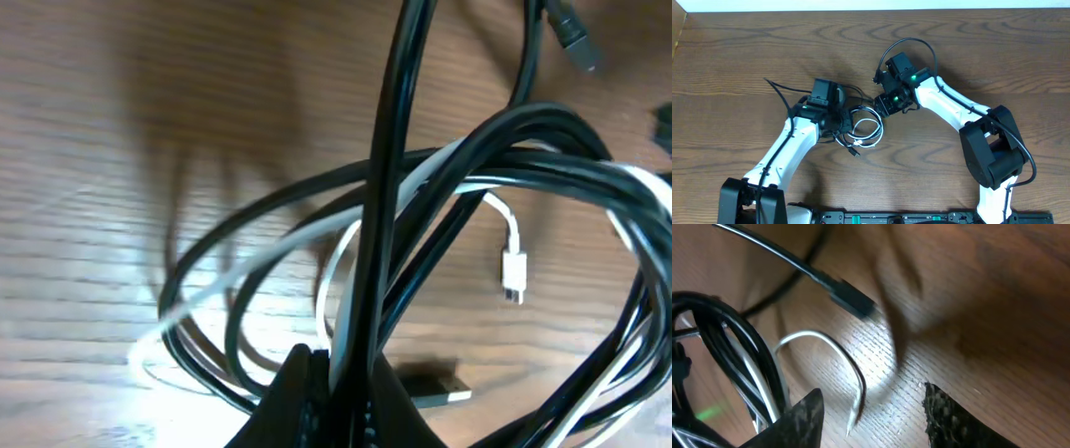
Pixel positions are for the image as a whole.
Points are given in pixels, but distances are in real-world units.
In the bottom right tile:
**Tell me the distance between the spot at (729,394) and the spot at (822,325).**
15.7cm

**Could you estimate how far the spot at (1065,390) is from the camera?**
9.8cm

**For the spot at (927,310) and the spot at (852,314), whose distance to the camera is larger?**
the spot at (852,314)

**Of the spot at (729,394) and the spot at (822,325), which is a longer way from the camera?**
the spot at (729,394)

**farther from camera: the spot at (1041,430) or the spot at (745,287)?**
the spot at (745,287)

